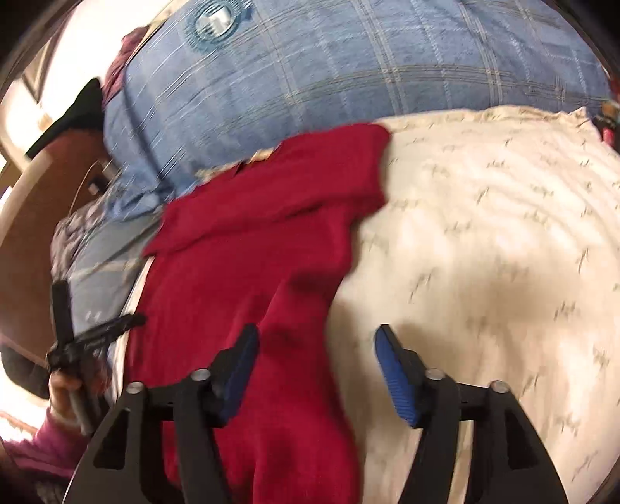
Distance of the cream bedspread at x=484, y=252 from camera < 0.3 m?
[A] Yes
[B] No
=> A
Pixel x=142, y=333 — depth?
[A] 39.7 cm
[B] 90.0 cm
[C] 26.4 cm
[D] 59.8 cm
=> C
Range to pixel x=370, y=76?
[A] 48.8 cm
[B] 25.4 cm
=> B
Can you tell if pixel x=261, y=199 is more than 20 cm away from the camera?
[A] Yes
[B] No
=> A
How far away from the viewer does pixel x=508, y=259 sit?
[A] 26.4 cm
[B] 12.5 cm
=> B
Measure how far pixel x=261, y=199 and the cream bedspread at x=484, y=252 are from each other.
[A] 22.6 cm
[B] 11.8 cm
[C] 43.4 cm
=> A
